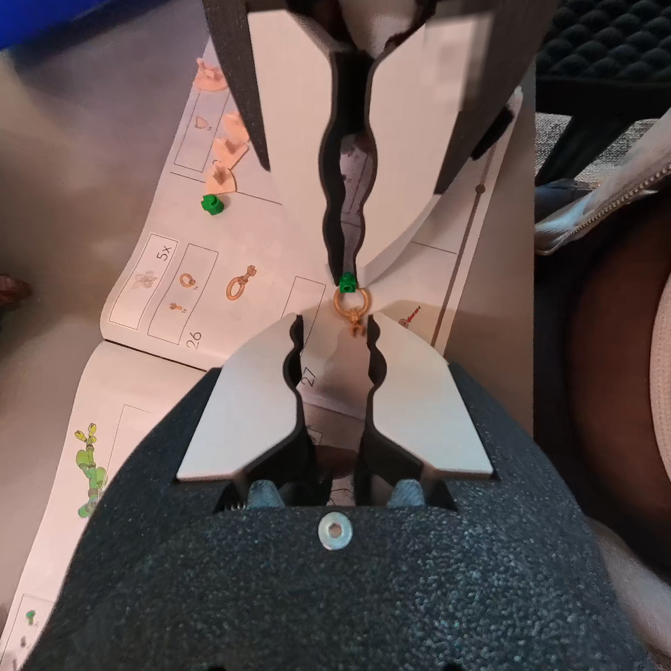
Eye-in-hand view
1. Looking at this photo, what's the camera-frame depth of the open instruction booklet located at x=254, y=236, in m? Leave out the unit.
0.153
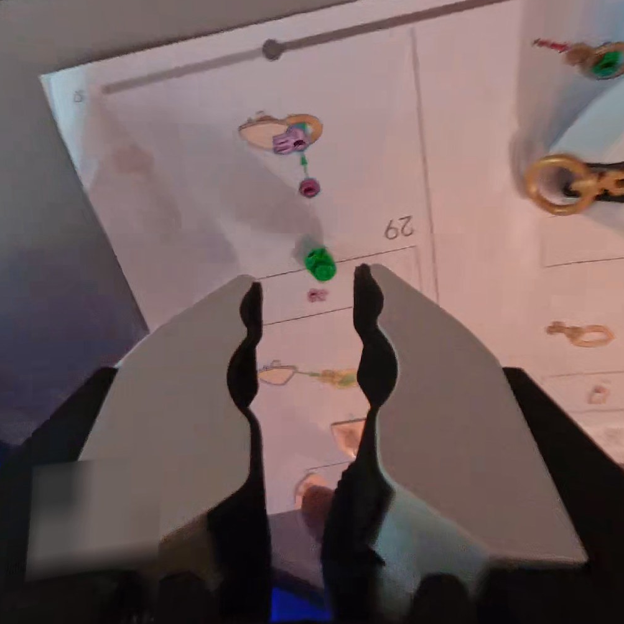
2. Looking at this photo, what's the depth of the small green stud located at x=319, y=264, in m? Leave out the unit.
0.151
